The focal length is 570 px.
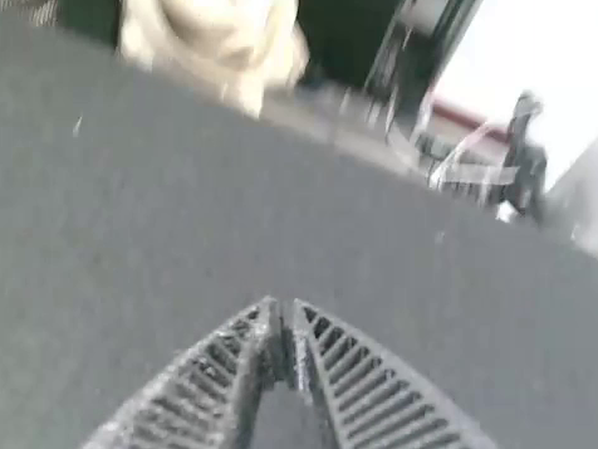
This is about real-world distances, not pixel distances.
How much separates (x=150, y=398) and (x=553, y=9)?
0.911 metres

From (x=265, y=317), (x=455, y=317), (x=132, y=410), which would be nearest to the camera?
(x=132, y=410)

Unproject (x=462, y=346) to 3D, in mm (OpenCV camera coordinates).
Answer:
(53, 39, 181)

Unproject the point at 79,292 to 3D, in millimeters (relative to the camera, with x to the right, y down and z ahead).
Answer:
(-61, 19, 164)

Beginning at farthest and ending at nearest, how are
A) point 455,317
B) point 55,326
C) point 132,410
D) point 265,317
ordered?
point 455,317
point 55,326
point 265,317
point 132,410

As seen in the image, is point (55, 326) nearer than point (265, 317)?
No

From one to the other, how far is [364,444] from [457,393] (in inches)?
3.58

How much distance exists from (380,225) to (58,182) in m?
0.109

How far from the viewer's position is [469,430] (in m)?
0.088

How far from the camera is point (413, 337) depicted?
0.586 ft

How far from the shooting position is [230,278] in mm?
178

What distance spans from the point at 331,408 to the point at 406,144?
94.7 cm

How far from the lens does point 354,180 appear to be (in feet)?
0.724

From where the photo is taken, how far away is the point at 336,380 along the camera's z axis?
0.336 ft

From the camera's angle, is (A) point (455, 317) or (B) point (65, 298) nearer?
(B) point (65, 298)

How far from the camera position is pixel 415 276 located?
19.6cm

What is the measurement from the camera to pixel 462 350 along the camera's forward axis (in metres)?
0.180

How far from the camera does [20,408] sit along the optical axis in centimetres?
13.9

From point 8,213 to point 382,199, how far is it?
12.6cm

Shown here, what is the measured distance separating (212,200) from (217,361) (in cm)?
9.9

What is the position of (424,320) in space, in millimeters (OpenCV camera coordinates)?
(41, 31, 184)

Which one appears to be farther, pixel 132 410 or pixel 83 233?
pixel 83 233

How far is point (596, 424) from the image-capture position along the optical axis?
0.174 meters
